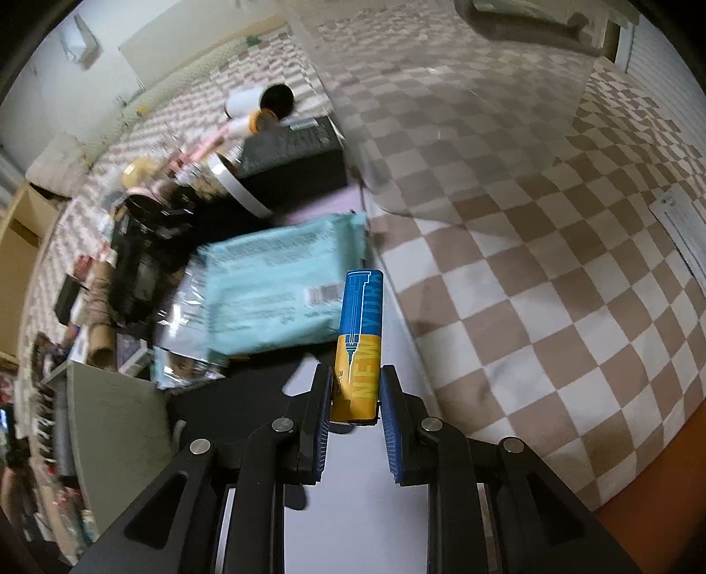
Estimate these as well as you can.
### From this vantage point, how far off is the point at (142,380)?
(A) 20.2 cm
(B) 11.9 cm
A

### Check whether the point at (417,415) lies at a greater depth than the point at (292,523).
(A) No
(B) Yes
A

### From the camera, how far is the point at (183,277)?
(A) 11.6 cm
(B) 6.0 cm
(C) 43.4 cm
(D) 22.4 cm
D

